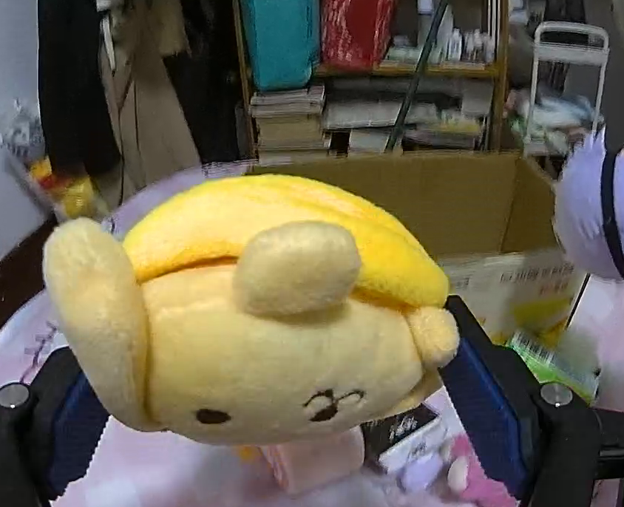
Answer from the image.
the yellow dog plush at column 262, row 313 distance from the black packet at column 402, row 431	214 millimetres
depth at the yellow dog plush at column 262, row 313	72 millimetres
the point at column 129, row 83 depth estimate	1001 millimetres
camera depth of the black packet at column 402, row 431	253 millimetres
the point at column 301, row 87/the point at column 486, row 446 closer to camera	the point at column 486, row 446
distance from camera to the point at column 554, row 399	75 millimetres
